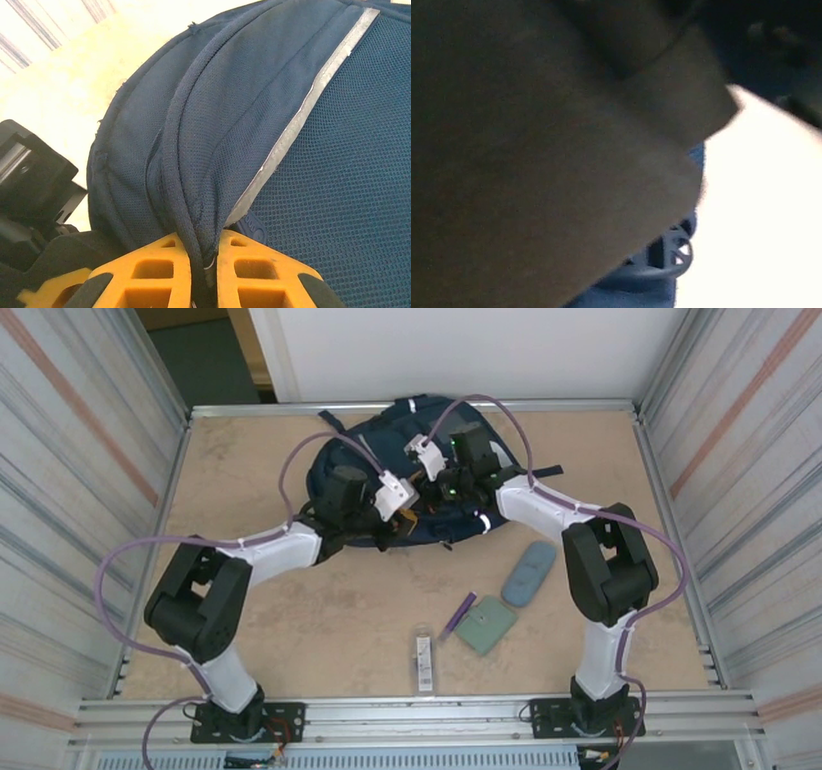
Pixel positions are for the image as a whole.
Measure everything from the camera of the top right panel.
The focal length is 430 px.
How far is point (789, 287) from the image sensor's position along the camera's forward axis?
0.221 meters

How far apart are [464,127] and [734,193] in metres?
0.232

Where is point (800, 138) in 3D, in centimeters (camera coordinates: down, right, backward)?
(-0.8, 11.1, -28.1)

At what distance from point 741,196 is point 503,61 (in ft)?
0.767

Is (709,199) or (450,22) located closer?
(450,22)

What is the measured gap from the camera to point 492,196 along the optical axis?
0.125ft

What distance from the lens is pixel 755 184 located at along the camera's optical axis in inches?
10.07

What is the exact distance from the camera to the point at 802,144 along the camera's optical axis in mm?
278

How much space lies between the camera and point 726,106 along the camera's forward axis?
5.8 centimetres

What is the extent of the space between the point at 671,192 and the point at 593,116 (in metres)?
0.019

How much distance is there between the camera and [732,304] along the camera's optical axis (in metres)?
0.212

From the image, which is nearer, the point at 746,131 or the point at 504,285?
the point at 504,285

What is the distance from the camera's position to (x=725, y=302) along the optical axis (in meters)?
0.212

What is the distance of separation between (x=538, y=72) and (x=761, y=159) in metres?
0.250

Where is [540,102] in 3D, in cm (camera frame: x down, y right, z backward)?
(-0.4, -0.6, -3.5)

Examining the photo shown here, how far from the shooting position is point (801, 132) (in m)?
0.284

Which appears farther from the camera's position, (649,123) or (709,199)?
(709,199)
